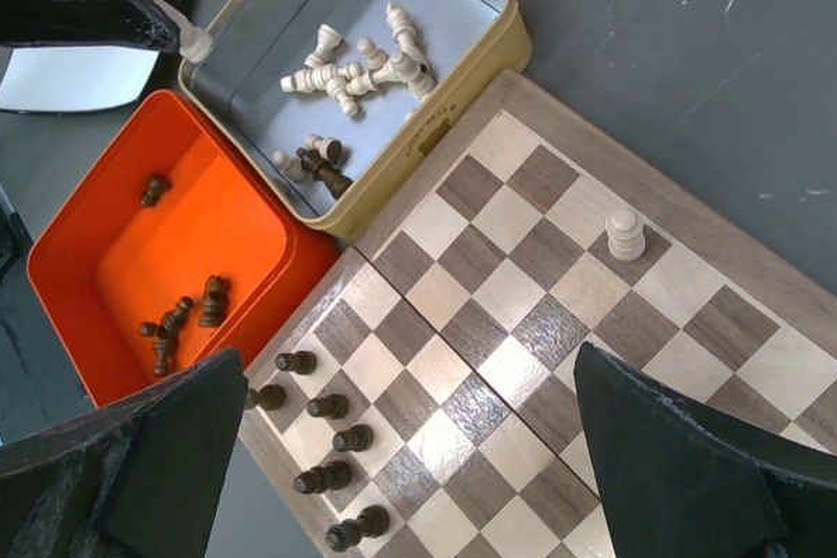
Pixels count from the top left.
Which side of the board at (448, 328) are the jaws on in the picture, left or right?
A) left
B) right
A

right or left: where does the orange tray at (112, 264) have to go to get to the board at (448, 328)?
A) right
B) left
A

In terms of distance from the camera, is the board at (448, 328) closer or farther than the orange tray at (112, 264)?
A) closer
B) farther
A

